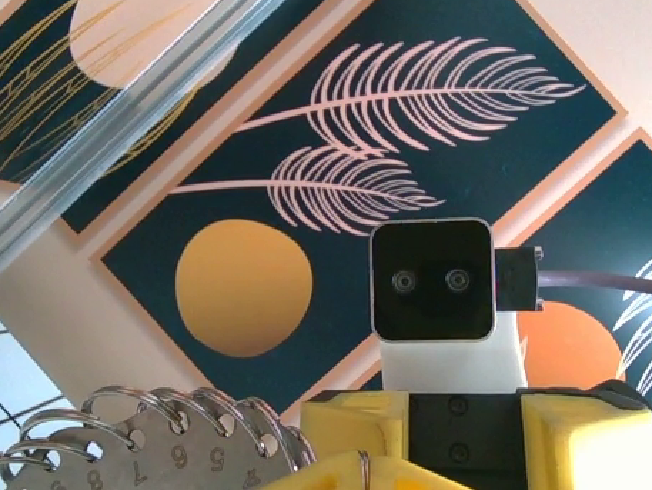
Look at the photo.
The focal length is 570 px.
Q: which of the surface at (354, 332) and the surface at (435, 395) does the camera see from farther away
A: the surface at (354, 332)
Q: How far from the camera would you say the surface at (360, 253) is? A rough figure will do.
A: 0.72 meters
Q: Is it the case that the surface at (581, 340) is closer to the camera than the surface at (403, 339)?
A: no
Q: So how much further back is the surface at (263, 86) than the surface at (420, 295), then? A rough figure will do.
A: 0.54 meters
